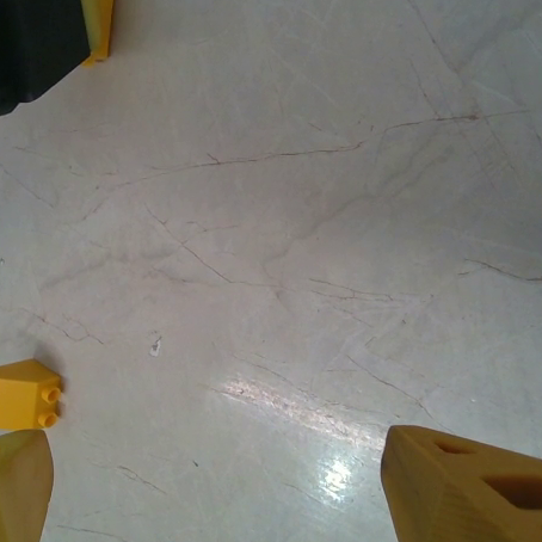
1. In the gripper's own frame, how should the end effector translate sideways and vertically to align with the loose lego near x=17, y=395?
left: 10.8 centimeters, down: 10.1 centimeters
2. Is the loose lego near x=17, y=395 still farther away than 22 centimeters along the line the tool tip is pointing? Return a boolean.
false
